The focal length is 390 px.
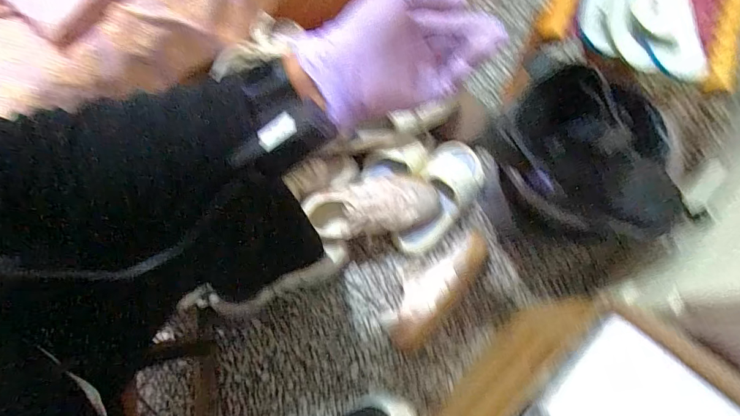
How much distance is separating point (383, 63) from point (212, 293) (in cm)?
52.5

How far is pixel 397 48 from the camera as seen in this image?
26.1 centimetres

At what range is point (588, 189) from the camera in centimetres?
48.6

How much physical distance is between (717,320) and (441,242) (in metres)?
0.422

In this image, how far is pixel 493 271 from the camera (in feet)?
2.452

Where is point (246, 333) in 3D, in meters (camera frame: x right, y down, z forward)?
(-0.229, 0.232, 0.728)

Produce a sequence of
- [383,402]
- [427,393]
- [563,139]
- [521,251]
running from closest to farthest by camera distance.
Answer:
[563,139] < [383,402] < [427,393] < [521,251]

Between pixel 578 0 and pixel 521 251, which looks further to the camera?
pixel 521 251

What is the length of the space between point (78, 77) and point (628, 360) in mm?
725

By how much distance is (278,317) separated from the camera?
28.89 inches

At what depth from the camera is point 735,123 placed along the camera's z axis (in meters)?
0.856

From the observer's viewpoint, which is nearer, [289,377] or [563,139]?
[563,139]

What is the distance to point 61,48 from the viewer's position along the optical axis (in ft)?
1.507

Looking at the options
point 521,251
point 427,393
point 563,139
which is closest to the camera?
point 563,139

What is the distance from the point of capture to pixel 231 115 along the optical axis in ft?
1.010

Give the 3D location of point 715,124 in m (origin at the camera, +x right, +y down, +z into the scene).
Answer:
(0.765, -0.185, 0.870)

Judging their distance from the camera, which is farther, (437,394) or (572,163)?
(437,394)

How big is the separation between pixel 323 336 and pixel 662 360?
511 millimetres

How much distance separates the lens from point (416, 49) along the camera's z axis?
0.954 feet

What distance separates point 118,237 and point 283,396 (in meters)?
0.447

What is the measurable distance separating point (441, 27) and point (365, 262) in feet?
1.679

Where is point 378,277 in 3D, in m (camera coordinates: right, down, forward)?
(0.017, 0.133, 0.751)

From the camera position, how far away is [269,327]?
731 mm
